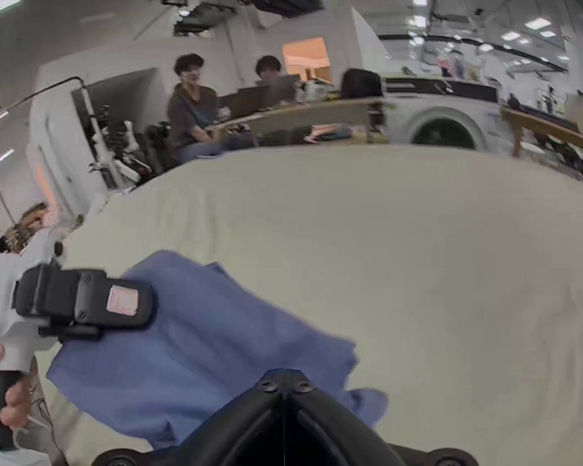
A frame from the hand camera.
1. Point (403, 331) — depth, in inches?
It's about 7.4 in away.
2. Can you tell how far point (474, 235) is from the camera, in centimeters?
28.8 cm.
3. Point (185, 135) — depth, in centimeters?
Its depth is about 157.3 cm.
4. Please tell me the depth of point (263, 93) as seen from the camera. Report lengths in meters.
Estimated at 1.359 m.
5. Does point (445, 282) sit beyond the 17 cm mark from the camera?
Yes.
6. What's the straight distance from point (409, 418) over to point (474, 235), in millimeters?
Roughly 284 mm in a straight line.
